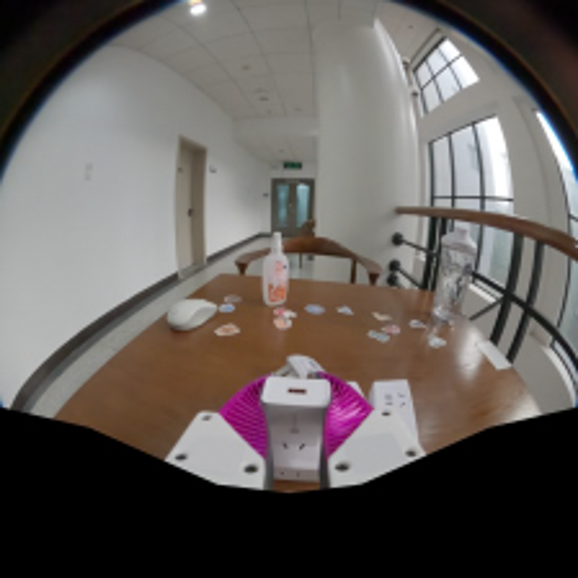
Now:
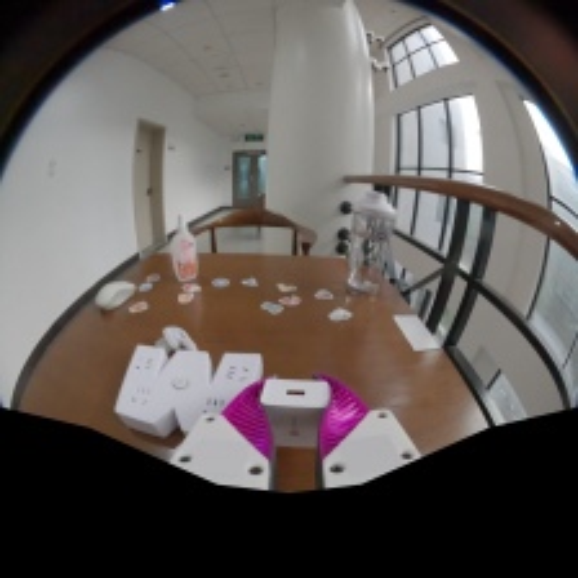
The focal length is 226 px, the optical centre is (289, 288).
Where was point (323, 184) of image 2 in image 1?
[376, 215]
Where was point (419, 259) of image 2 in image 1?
hidden
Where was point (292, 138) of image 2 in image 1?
[345, 166]
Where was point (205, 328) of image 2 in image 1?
[320, 357]
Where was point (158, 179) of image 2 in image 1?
[200, 200]
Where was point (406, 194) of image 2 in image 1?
hidden
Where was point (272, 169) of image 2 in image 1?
[324, 197]
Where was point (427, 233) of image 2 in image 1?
hidden
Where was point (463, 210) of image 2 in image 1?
[518, 243]
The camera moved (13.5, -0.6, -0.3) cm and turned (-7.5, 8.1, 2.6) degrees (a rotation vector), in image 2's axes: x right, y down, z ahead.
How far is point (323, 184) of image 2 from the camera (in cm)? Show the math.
Match in image 1: (376, 215)
Lens distortion: too large to triangulate
Depth by eye ≈ 135.5 cm
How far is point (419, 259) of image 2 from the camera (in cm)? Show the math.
Match in image 1: hidden, so can't triangulate
Depth by eye ≈ 386.4 cm
